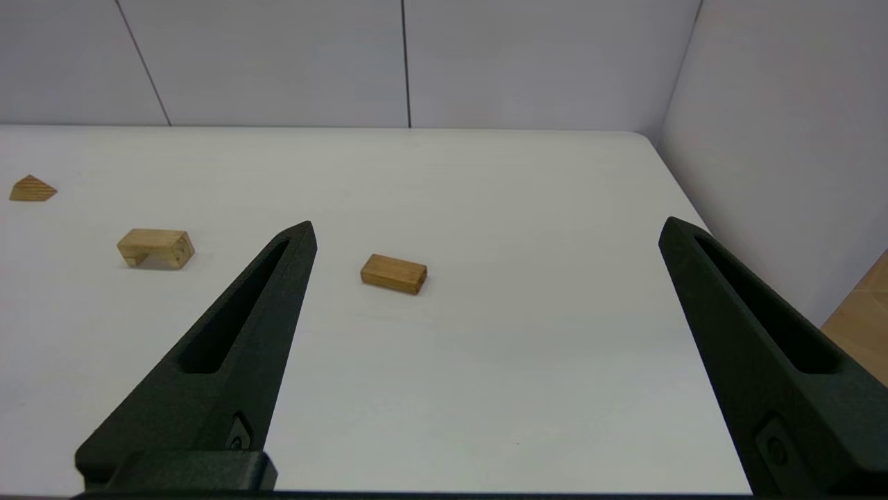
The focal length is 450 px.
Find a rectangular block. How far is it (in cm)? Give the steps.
Location: (393, 273)
Opposite edges: (363, 266), (424, 281)
Apparent size = √((424 - 363)² + (281 - 266)²) = 63 px
True size ≈ 5.9 cm
Depth = focal length × true size / apparent size = 450 × 5.9 / 63 = 42.1 cm
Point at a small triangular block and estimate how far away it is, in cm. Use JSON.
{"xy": [32, 189], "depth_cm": 53.3}
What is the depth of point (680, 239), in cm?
11.4
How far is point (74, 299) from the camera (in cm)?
39.9
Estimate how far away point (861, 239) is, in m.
0.310
